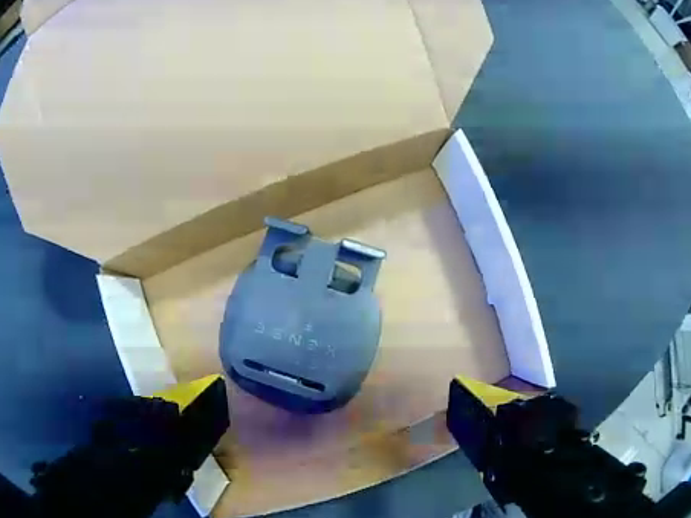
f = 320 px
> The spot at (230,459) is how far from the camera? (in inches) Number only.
6.1
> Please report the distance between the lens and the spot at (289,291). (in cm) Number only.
14.6
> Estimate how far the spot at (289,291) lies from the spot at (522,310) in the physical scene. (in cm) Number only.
11.1
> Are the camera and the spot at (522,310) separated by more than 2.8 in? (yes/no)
yes
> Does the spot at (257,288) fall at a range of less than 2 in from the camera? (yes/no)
no
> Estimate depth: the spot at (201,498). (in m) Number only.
0.122
